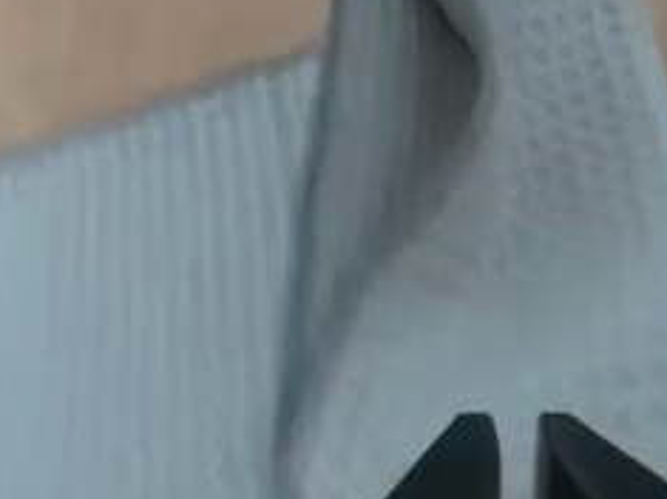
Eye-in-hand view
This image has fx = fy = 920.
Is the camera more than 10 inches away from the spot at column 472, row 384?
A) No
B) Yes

A

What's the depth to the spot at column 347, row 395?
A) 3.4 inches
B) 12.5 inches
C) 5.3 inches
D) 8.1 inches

D

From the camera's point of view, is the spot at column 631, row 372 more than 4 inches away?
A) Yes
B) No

A

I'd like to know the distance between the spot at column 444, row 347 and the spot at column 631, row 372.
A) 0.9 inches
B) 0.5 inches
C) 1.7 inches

C

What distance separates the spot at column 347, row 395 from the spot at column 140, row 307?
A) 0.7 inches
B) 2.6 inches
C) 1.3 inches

B

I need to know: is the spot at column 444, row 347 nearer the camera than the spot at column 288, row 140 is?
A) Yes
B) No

A

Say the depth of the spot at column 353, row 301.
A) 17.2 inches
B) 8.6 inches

B

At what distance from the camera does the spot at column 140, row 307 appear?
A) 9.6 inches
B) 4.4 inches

A

